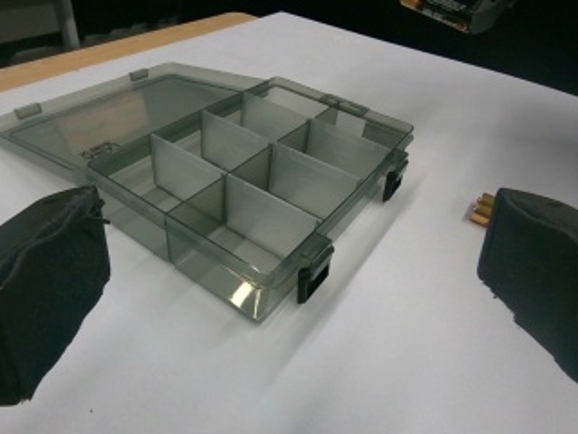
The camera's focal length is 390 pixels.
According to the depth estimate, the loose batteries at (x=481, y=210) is 290 mm from the camera.
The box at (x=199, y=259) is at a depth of 199 mm.
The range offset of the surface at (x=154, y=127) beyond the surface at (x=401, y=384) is 142 mm.
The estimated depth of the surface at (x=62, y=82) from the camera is 376 mm.
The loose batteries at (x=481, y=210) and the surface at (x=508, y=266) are 230 mm apart.
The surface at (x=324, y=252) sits 204 mm from the camera.
